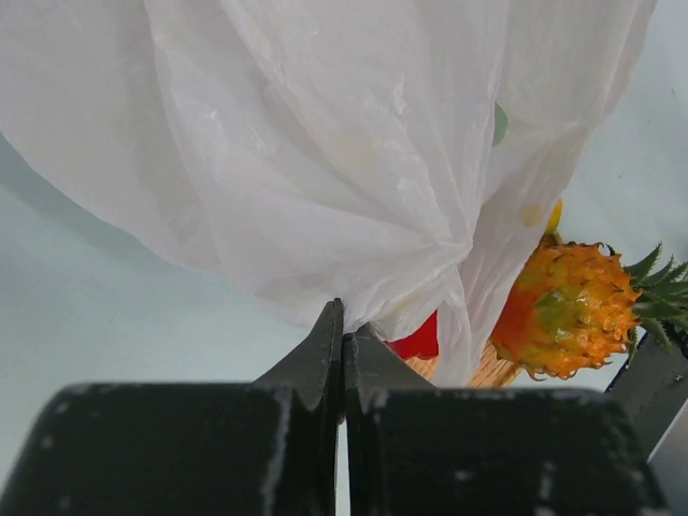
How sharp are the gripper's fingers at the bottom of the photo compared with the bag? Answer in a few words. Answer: Blurrier than the bag
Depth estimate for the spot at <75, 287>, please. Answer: The camera is 10 inches from the spot at <75, 287>.
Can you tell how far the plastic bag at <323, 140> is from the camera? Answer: About 7 inches from the camera.
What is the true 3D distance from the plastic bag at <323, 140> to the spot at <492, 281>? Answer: Roughly 4 inches.
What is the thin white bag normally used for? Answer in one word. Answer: Carrying
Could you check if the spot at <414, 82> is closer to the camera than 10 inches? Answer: Yes.
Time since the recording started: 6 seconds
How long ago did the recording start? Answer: The recording started 6 seconds ago.
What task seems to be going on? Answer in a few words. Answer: Gripping and moving a plastic bag
